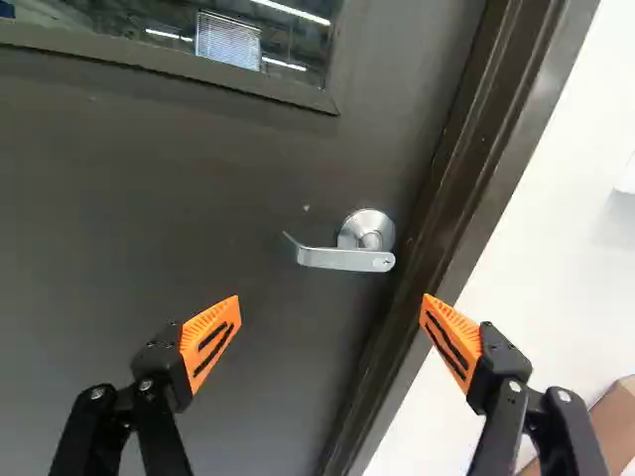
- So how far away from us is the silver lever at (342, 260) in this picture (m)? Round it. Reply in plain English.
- The silver lever at (342, 260) lies at roughly 0.28 metres from the camera.
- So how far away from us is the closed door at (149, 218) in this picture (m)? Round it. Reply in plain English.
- The closed door at (149, 218) lies at roughly 0.28 metres from the camera.
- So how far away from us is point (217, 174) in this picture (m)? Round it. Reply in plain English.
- Point (217, 174) lies at roughly 0.28 metres from the camera.
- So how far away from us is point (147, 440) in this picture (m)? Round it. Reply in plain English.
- Point (147, 440) lies at roughly 0.08 metres from the camera.
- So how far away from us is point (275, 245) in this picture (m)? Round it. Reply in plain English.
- Point (275, 245) lies at roughly 0.32 metres from the camera.
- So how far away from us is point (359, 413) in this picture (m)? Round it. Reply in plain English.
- Point (359, 413) lies at roughly 0.45 metres from the camera.
